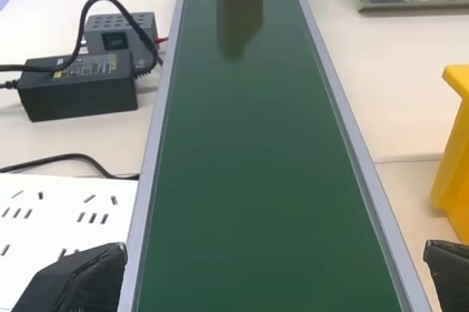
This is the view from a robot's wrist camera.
object length the black power adapter at (97,86) (cm) = 9.0
width of the black power adapter at (97,86) in scene (cm) = 4.5
sensor-to-black power adapter at (97,86) distance (cm) = 34.9
